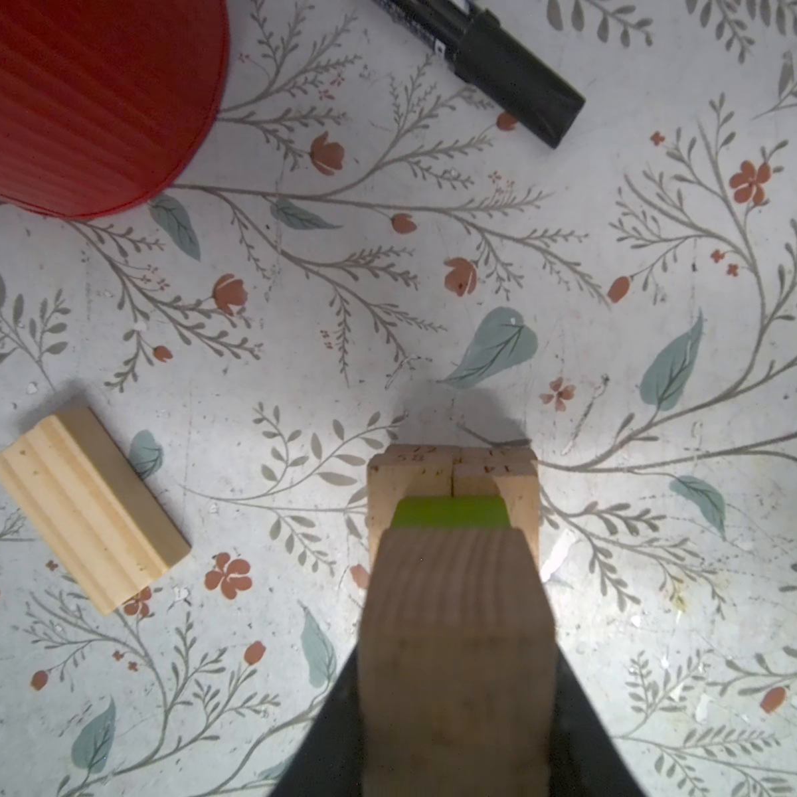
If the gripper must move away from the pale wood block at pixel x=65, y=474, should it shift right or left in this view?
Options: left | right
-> right
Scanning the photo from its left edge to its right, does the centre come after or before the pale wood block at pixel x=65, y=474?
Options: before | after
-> after
